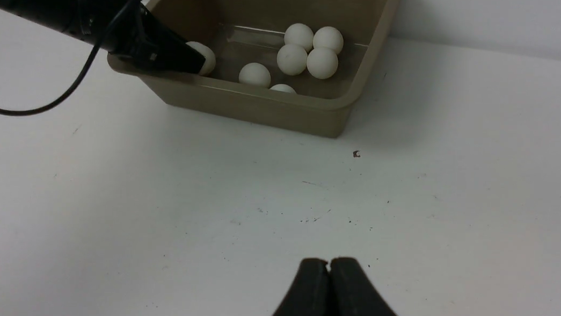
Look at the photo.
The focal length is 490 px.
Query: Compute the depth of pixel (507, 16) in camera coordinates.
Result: Roughly 0.583 m from the viewpoint.
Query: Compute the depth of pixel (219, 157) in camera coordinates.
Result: Roughly 0.587 m from the viewpoint.
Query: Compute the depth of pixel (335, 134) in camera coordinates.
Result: Roughly 0.562 m from the viewpoint.
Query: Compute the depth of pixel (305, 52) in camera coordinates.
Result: Roughly 0.637 m from the viewpoint.
